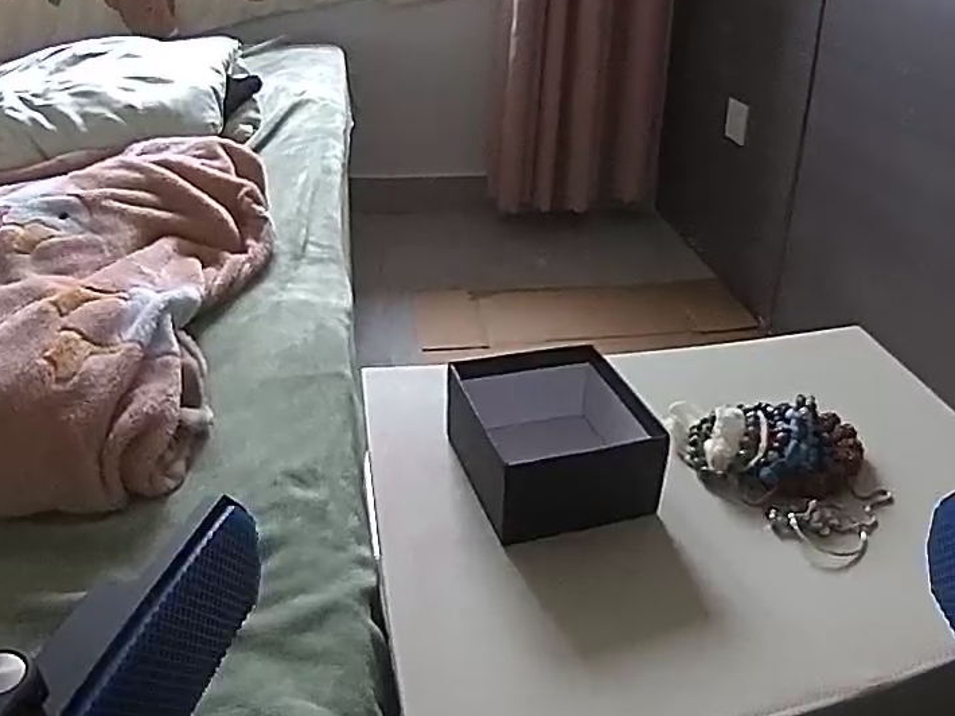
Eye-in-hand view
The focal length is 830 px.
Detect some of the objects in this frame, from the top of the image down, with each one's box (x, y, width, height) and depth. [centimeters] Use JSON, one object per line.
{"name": "cardboard sheet", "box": [416, 279, 347, 82], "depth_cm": 161.6}
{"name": "black open box", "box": [448, 346, 222, 199], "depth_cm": 55.6}

